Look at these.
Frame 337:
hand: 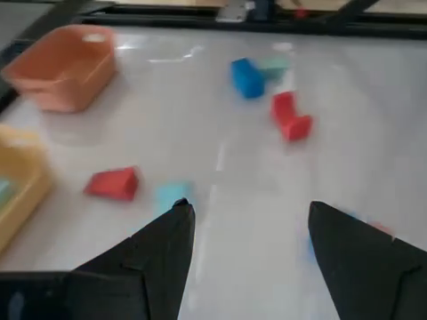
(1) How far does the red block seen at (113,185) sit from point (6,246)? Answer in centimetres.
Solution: Somewhere around 11.7 cm.
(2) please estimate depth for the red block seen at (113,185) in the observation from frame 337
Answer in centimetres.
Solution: It's 31.0 cm away.
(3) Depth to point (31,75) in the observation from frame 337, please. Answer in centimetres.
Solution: 43.2 cm from the camera.
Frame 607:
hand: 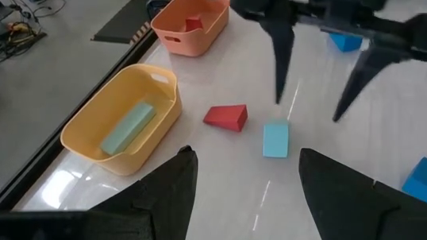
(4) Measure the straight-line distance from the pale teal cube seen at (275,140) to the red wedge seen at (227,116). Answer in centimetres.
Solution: Roughly 7.2 cm in a straight line.
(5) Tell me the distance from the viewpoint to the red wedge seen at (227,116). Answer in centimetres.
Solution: It's 34.4 cm away.
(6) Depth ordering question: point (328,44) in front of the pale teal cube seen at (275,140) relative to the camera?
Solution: Nope
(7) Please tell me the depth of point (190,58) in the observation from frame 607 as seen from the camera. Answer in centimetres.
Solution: Close to 47.0 cm.
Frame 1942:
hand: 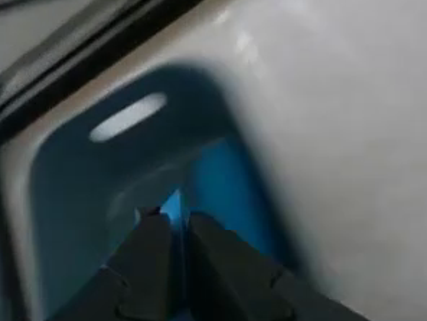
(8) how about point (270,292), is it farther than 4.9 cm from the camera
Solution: Yep
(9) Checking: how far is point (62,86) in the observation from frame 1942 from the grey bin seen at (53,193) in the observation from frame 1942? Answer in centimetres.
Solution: About 10.5 cm apart.
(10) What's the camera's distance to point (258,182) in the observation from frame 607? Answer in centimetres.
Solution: It's 29.9 cm away.
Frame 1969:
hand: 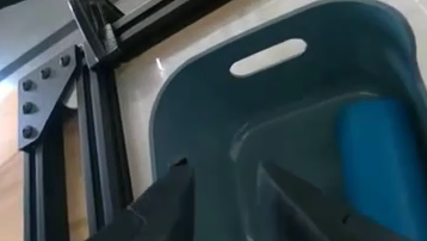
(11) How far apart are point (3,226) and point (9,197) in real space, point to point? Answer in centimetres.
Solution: 2.0 cm
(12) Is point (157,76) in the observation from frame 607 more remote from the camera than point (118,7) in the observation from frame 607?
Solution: Nope
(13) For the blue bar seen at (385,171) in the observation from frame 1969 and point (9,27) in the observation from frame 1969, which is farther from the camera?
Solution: Point (9,27) in the observation from frame 1969, it's more distant.
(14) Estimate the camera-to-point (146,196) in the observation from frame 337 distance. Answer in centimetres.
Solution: That's 32.3 cm.
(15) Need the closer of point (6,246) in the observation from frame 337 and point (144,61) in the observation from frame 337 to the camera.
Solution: Point (6,246) in the observation from frame 337 is nearer.
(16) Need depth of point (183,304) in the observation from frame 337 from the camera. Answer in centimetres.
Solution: About 24.7 cm.
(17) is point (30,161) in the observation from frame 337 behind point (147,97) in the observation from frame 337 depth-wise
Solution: Nope
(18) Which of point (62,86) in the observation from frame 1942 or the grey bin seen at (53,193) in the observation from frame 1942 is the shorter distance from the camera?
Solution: The grey bin seen at (53,193) in the observation from frame 1942 is closer to the camera.
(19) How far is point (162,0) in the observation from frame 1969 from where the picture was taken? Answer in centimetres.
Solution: Somewhere near 24.4 cm.
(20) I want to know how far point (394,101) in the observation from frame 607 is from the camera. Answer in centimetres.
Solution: Maybe 32.6 cm.
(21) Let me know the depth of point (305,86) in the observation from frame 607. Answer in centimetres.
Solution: Estimated at 37.2 cm.
